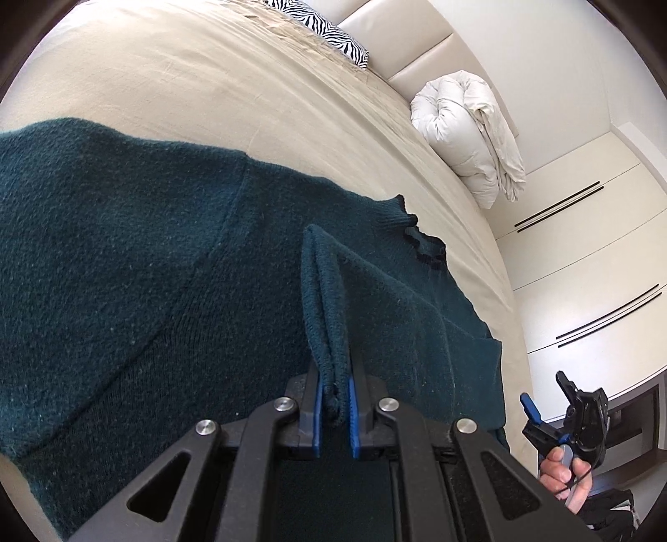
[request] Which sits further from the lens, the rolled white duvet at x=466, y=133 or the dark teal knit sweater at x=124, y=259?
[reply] the rolled white duvet
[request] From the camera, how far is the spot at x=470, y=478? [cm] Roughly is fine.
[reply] 4cm
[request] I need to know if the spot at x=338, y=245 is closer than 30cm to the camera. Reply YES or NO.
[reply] YES
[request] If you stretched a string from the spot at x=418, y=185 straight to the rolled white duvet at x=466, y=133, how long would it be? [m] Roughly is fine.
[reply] 0.72m
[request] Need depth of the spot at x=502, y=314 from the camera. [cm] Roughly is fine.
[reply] 58cm
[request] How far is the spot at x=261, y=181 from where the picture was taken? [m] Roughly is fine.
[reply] 0.14m
